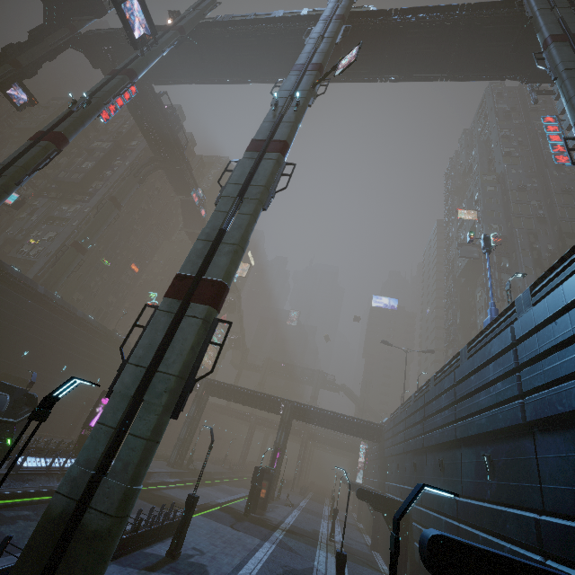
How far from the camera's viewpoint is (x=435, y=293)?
79.6 meters

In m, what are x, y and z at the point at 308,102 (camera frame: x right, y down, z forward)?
(1.30, -11.35, 17.67)

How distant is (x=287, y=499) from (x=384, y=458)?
581 inches

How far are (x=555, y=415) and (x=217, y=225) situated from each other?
12933 mm

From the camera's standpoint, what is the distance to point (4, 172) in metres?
17.0

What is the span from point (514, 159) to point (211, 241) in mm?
61035

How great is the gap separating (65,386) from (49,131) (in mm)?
20654

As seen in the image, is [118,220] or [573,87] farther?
[118,220]

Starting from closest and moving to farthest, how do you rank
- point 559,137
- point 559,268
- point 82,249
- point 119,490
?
point 119,490, point 559,268, point 559,137, point 82,249

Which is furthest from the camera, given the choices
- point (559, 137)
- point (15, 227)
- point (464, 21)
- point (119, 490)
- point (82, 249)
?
point (15, 227)

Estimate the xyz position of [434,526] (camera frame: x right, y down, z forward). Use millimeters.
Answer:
(7724, 12543, 15117)

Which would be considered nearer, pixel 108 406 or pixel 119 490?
pixel 119 490

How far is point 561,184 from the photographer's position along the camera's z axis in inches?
1799

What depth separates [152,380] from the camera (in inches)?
355

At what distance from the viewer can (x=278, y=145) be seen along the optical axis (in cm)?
1490

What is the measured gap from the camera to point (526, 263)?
39.0m

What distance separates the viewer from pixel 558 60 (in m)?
16.1

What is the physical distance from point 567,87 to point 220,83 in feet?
113

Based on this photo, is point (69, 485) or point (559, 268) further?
point (559, 268)

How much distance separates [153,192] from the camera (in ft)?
191

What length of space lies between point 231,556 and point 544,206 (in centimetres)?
6002

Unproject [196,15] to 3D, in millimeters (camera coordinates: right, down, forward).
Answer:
(-9278, -27650, 29250)

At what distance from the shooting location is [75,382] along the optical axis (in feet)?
22.2
